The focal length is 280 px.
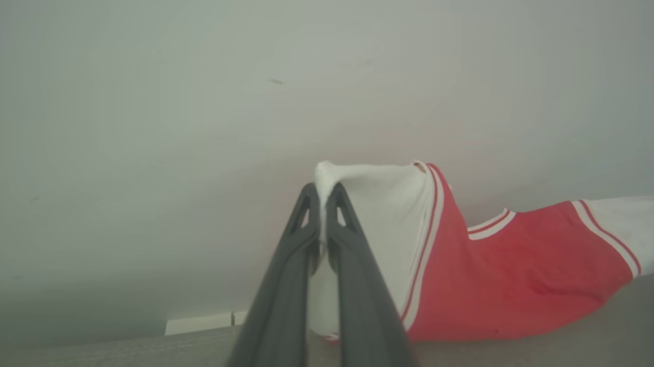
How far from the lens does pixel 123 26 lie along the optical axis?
0.184 m

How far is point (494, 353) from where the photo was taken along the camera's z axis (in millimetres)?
239

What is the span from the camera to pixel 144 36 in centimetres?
19.0

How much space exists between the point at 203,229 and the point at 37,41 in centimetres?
19.8

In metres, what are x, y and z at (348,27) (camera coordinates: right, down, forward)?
(0.016, -0.119, 0.204)

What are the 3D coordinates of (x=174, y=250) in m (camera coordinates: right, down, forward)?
(-0.165, 0.072, 0.304)

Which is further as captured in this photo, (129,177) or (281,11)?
(129,177)

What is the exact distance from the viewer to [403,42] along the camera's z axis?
21.5cm

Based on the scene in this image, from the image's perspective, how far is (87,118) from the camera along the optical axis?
0.709 ft

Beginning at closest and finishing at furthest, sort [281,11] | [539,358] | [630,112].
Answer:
[281,11] → [539,358] → [630,112]

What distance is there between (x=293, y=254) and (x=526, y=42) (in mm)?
282

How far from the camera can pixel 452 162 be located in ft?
0.952

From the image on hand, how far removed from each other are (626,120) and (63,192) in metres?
0.599

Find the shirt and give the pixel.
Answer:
[512,281]

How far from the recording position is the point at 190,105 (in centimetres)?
22.2

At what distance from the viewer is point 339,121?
247 mm

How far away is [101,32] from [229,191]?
156 mm

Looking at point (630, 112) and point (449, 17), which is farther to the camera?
point (630, 112)
